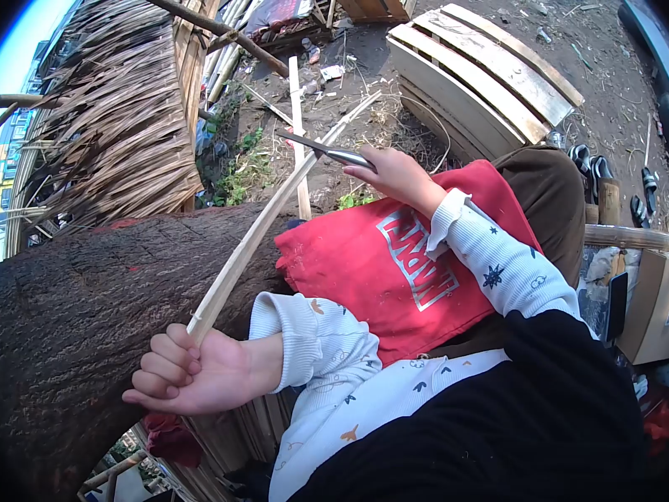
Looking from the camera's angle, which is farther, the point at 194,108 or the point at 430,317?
the point at 194,108

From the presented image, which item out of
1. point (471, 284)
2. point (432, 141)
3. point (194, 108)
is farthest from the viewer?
point (432, 141)

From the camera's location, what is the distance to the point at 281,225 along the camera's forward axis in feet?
1.948

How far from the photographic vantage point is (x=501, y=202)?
11.63 inches

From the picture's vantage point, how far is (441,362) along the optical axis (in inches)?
12.38

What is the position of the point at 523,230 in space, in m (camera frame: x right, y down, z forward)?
(0.257, -0.028, 0.280)

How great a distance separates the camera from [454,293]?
1.296 ft

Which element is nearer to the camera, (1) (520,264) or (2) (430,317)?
(1) (520,264)

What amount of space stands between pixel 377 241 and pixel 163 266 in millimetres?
308

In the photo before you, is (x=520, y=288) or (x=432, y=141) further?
(x=432, y=141)

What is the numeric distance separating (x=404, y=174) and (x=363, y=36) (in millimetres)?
1226

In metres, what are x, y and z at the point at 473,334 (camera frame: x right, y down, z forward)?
(0.232, 0.140, 0.370)

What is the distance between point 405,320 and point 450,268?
0.115m

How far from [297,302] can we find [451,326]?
27.3 centimetres

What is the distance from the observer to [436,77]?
1.791 ft

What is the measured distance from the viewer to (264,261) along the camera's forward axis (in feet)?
1.543

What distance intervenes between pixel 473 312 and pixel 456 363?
0.101 m

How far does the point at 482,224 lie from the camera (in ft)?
0.995

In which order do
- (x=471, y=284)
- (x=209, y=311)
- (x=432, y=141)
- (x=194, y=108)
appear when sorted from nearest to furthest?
(x=209, y=311), (x=471, y=284), (x=194, y=108), (x=432, y=141)

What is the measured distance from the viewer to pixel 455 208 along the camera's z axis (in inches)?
12.42

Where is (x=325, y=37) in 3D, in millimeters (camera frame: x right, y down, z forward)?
(-60, -1267, 1135)

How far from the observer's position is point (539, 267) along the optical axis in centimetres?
25.4

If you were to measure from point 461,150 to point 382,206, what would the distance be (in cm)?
60.6
